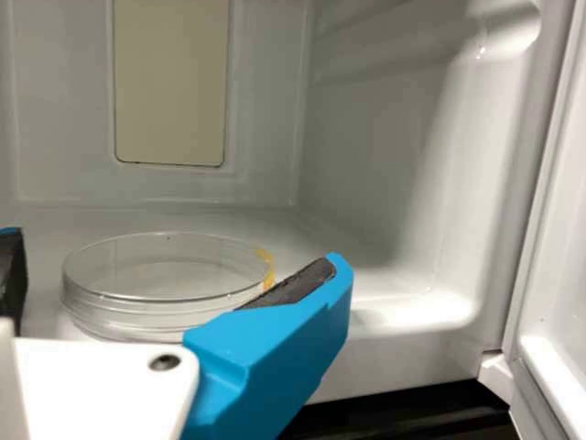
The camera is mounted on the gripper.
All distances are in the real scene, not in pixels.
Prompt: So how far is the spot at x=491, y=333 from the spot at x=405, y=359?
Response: 0.033 metres

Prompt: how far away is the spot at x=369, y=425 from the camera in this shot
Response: 0.139 metres

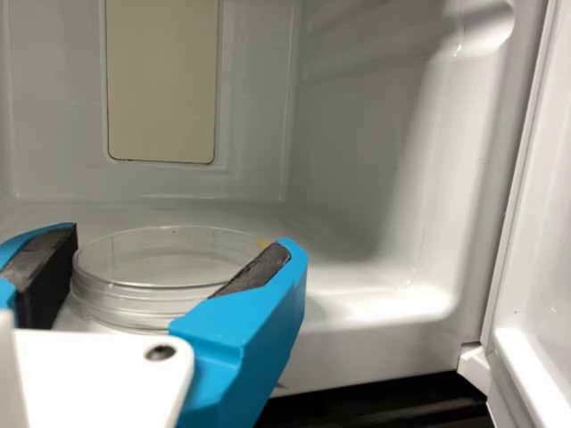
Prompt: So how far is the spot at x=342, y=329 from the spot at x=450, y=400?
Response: 0.054 metres

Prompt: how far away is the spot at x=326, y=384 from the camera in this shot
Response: 0.138 metres

